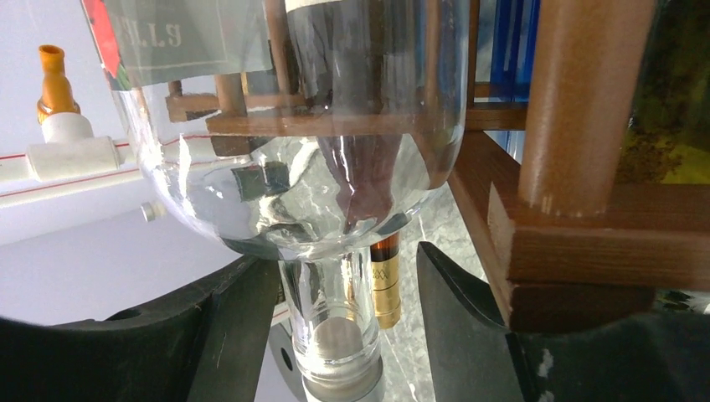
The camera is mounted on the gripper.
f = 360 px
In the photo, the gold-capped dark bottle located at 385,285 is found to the right of the gripper.
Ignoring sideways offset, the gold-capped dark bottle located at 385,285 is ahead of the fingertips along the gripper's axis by 3.6cm.
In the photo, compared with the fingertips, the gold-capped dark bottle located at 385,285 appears lower.
